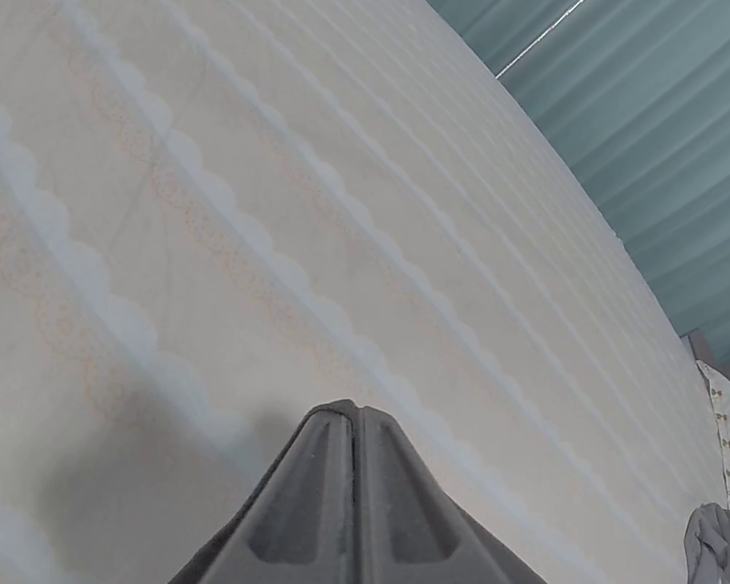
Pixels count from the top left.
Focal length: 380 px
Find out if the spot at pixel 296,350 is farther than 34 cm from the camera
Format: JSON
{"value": false}
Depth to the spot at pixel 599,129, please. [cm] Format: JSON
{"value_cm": 109.0}
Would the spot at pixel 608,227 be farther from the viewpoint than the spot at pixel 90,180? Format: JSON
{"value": true}
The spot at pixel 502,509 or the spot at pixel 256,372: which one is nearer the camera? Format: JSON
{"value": "spot at pixel 256,372"}
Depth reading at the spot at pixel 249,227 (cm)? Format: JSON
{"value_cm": 18.9}
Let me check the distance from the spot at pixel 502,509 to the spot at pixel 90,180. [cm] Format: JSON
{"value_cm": 28.9}
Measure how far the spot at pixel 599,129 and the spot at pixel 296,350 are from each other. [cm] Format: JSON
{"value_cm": 135.5}
